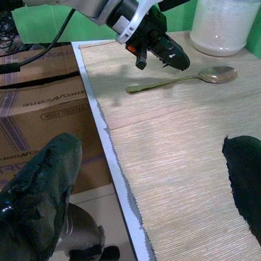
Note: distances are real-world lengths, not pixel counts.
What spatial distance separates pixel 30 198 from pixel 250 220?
76 millimetres

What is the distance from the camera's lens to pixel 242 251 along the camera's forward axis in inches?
7.61

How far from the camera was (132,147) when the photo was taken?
279mm

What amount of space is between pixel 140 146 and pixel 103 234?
33.4 centimetres

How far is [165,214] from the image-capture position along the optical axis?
0.22m

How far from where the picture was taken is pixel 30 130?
24.18 inches

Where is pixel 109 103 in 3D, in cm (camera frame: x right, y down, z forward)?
(-3.3, -4.1, 33.7)

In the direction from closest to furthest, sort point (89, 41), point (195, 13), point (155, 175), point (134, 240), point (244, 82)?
1. point (134, 240)
2. point (155, 175)
3. point (244, 82)
4. point (195, 13)
5. point (89, 41)

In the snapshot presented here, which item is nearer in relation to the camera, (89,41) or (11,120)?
(89,41)

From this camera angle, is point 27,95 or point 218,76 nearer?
point 218,76

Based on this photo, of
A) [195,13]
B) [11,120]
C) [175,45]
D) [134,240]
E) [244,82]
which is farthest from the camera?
[11,120]

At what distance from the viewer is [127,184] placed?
0.813 feet

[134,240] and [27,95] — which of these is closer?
[134,240]

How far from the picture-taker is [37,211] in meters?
0.06

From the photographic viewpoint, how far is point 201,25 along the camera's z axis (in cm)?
41.3

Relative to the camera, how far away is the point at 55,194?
0.07m

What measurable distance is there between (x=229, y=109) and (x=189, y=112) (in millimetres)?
61

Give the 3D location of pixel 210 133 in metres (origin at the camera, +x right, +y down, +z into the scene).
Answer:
(0.106, 0.005, 0.288)

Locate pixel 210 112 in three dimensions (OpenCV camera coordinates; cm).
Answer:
(11.8, -2.7, 31.7)

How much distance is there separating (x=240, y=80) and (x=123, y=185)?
0.895ft

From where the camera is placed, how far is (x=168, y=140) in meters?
0.28

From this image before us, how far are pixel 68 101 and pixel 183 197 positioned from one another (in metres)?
0.45

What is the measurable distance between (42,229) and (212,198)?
0.20m
